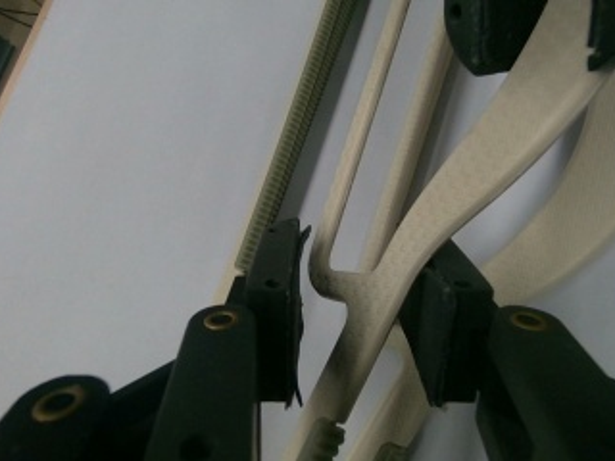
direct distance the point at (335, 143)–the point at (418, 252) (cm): 9.9
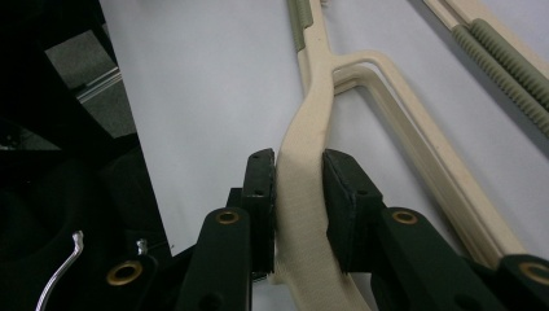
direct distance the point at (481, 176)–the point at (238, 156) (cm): 10.8
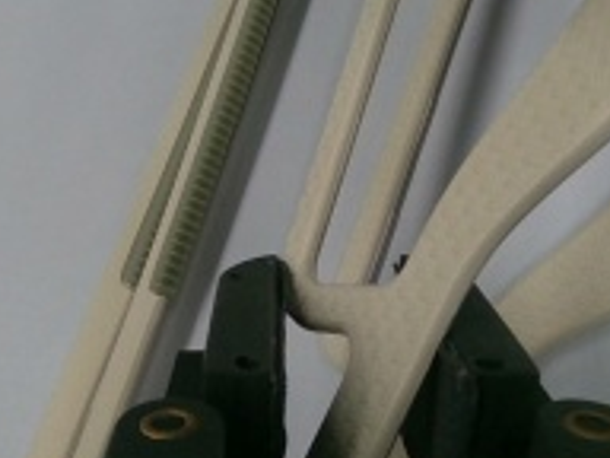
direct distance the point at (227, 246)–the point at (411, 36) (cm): 6.0
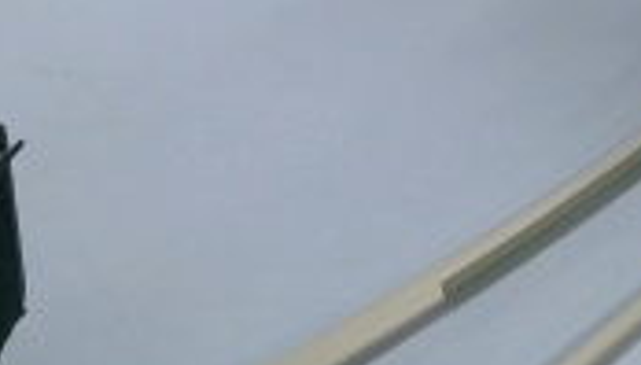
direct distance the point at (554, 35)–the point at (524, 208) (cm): 13.9
